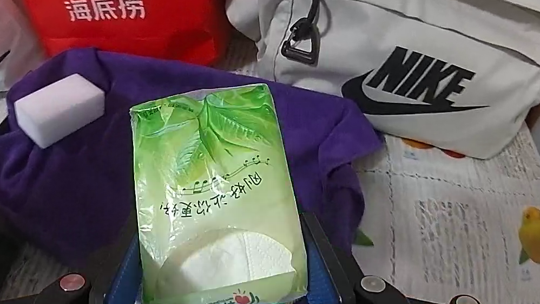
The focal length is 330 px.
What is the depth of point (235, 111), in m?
0.111
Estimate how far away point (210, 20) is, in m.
0.318
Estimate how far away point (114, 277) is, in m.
0.076
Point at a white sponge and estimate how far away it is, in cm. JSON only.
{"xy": [70, 103], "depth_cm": 29.5}
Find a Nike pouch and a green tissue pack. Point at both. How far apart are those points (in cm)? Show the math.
Nike pouch: pixel (446, 47), depth ≈ 22.3 cm
Green tissue pack: pixel (223, 252), depth ≈ 9.3 cm
Offset in the image plane ≈ 21.1 cm
Depth offset = 22.3 − 9.3 = 13.0 cm
Straight-line distance = √(offset in the image plane² + depth offset²) = √(21.1² + 13.0²) = 24.8 cm
